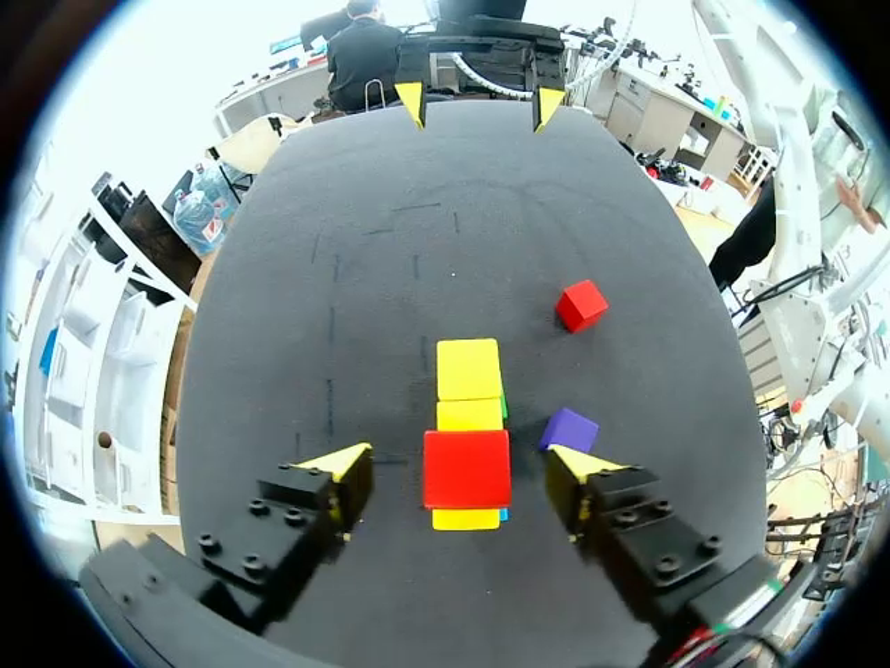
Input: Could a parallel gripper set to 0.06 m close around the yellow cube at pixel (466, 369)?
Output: Yes
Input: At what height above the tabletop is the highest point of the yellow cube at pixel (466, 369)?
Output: 0.090 m
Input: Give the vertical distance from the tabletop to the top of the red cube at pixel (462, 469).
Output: 0.119 m
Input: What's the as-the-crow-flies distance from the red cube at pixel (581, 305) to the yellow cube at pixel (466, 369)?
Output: 0.135 m
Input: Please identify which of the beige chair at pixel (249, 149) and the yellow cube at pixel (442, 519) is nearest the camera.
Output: The yellow cube
